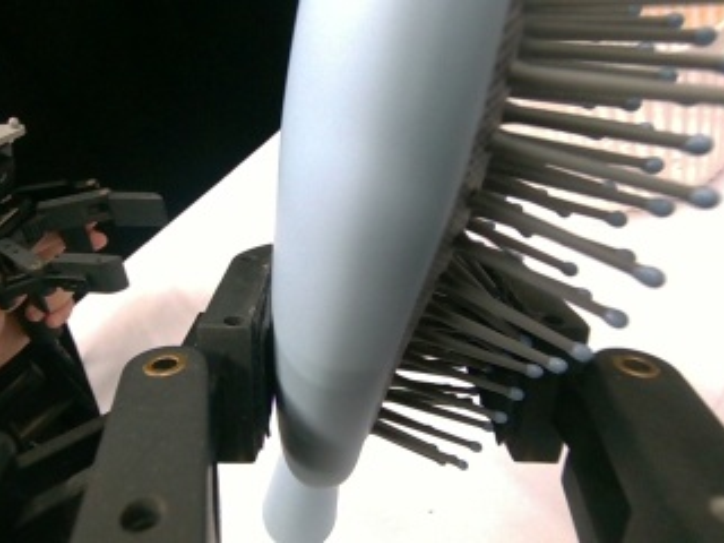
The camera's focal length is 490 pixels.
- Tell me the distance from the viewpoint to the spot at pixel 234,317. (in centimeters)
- about 7.9 centimeters
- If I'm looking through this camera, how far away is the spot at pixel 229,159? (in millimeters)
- about 1198 millimeters
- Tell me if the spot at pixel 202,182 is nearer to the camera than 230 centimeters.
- yes
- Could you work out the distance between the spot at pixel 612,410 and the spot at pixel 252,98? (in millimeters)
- about 1258 millimeters
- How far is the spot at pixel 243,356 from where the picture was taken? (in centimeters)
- about 7.6 centimeters
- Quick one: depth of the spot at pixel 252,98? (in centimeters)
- about 120.2 centimeters
